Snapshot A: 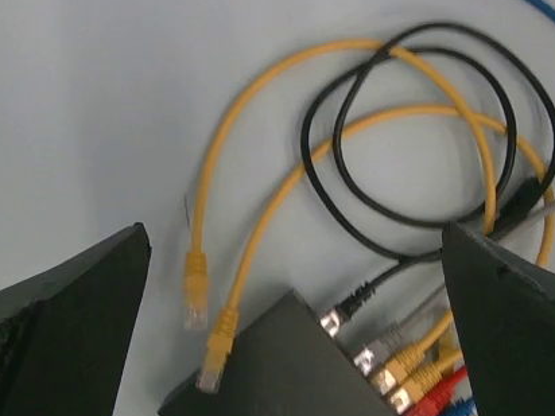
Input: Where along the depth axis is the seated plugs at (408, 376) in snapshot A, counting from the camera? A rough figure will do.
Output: 299 mm
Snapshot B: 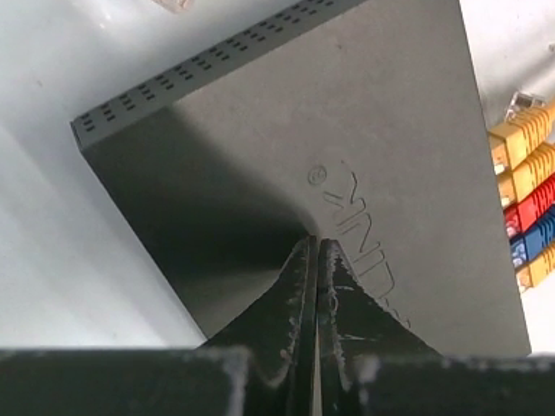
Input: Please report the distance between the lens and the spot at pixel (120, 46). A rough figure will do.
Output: 135 mm
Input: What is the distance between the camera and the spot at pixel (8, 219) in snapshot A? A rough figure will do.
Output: 312 mm
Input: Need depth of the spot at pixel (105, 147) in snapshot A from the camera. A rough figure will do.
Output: 313 mm
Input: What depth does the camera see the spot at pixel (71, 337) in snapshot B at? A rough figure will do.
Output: 158 mm
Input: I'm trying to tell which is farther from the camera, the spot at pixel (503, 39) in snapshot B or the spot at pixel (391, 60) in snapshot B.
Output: the spot at pixel (503, 39) in snapshot B
